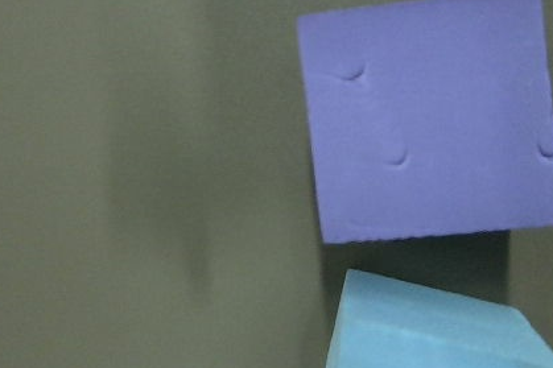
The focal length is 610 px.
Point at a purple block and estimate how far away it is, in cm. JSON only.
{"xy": [432, 111], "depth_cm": 17.5}
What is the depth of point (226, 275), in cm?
24.7
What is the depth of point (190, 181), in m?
0.248
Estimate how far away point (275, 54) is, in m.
0.244
